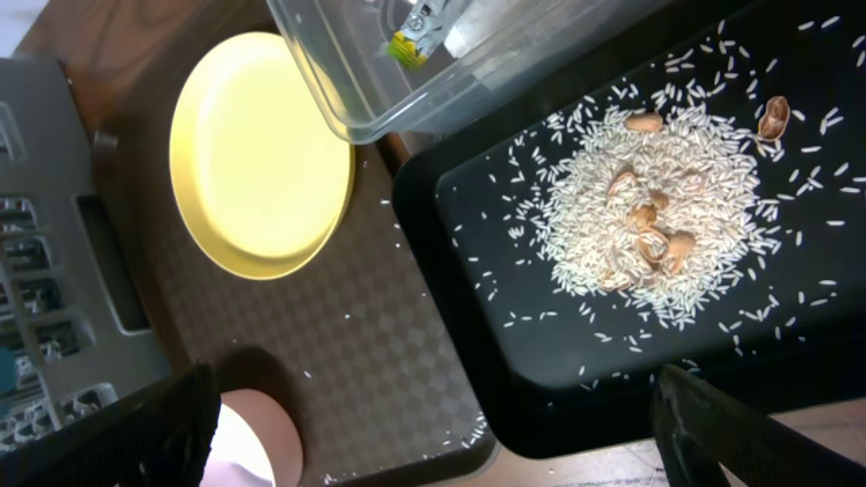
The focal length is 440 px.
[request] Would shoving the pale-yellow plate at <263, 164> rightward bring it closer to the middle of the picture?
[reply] yes
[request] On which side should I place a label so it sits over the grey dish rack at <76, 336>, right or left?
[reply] left
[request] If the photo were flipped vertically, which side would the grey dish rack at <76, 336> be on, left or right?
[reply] left
